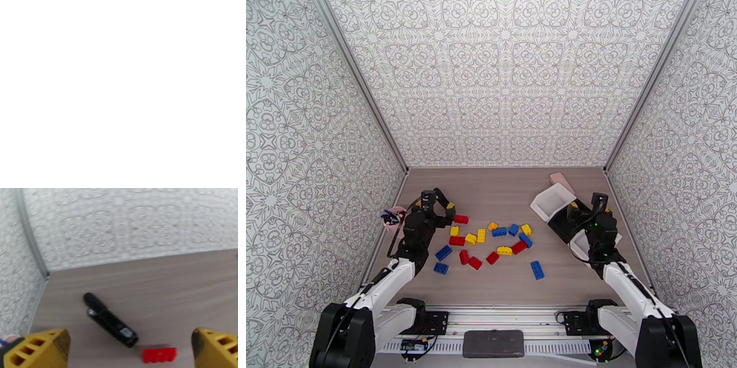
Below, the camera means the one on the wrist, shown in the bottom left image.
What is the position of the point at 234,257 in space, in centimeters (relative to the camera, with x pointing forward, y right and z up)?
(44.5, 50.7, 8.5)

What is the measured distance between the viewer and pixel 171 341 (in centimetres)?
26.5

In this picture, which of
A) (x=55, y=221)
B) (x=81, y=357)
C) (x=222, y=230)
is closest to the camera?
(x=81, y=357)

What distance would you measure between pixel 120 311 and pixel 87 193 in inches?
14.56

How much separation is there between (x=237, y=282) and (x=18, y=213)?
0.814 meters

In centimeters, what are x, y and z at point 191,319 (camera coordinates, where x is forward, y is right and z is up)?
(29.3, 17.2, -10.2)

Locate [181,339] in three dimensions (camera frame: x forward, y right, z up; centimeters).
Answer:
(26.2, 13.5, -13.7)

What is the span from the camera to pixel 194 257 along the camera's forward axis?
47.6 centimetres

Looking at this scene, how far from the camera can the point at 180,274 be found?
41.9 centimetres

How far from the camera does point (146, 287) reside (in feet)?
1.308

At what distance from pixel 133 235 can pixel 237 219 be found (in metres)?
0.523

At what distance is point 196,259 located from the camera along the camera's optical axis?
18.48 inches

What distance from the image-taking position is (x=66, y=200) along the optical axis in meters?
0.382

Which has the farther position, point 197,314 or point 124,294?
point 124,294

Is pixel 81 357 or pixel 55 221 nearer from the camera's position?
pixel 81 357

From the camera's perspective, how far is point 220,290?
335 millimetres

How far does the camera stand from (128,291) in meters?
0.396

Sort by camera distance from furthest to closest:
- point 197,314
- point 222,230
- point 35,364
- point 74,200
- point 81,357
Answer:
point 222,230
point 74,200
point 197,314
point 81,357
point 35,364

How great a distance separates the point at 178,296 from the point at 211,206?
1.273 ft

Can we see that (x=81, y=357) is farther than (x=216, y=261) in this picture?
No

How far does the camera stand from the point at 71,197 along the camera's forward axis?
1.241ft

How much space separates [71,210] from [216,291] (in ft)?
1.738

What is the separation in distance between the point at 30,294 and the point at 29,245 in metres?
0.188
